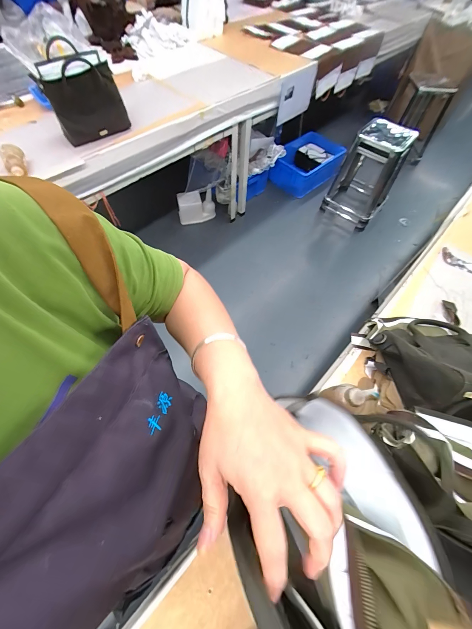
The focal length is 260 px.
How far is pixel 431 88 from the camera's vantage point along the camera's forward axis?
1.691m

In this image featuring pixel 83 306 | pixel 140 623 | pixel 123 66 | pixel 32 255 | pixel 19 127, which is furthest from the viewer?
pixel 123 66

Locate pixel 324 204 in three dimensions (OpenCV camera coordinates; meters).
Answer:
(0.635, -0.788, 1.885)

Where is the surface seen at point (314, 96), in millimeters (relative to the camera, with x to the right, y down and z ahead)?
(425, -1175, 1416)

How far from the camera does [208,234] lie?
6.070 ft

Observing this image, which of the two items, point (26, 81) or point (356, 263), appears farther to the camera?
point (356, 263)

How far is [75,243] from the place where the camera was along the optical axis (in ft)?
0.637

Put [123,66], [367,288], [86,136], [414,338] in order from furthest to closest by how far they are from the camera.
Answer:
[367,288] > [123,66] > [86,136] > [414,338]

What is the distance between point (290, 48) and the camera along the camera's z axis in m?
1.280

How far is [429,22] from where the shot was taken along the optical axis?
1.619 metres

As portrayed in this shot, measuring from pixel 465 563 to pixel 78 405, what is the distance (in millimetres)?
544

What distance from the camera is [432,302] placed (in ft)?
2.221

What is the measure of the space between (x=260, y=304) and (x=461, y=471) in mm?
1388

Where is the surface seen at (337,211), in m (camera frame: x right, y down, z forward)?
(0.721, -0.730, 1.870)

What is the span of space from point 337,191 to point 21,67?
192.8 centimetres

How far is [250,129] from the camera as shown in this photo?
1343 millimetres

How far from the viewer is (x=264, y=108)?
131.9 centimetres

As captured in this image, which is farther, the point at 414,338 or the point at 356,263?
the point at 356,263

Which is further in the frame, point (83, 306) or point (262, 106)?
point (262, 106)

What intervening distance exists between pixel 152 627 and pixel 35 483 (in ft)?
1.431

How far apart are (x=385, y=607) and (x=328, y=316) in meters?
1.443

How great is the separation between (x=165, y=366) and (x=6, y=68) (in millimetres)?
1580

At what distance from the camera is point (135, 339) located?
0.226 m
